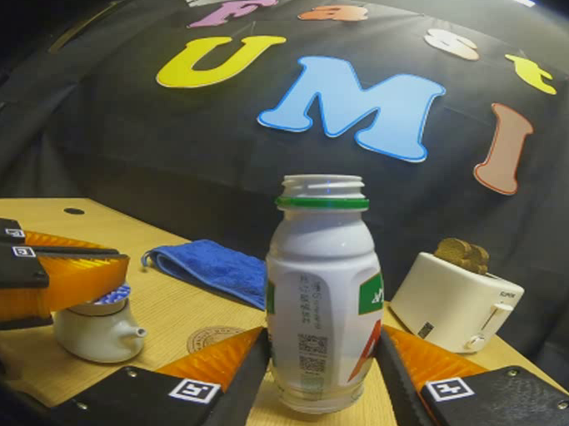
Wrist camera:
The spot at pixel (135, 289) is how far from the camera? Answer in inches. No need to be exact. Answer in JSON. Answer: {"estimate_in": 11}
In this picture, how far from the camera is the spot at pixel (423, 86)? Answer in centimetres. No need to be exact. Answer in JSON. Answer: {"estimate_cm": 45}
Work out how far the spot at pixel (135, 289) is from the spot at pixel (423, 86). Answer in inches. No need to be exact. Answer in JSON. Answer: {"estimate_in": 29}
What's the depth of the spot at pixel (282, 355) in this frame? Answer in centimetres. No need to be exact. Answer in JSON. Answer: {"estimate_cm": 11}
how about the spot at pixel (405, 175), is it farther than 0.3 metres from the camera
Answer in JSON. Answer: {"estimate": true}
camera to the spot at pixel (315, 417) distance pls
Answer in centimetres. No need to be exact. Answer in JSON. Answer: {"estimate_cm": 14}
